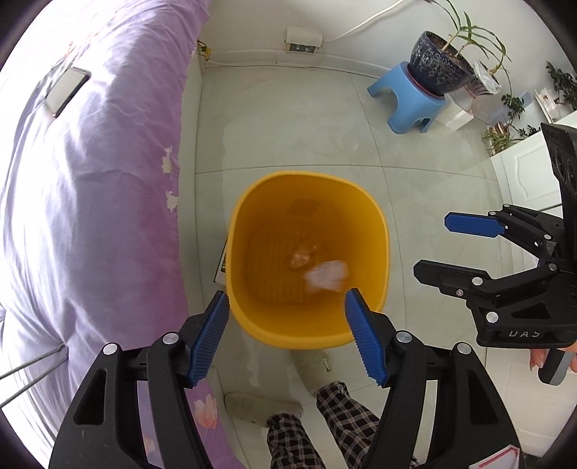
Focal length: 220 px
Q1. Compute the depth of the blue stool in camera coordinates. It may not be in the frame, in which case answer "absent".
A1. 0.624 metres or so.

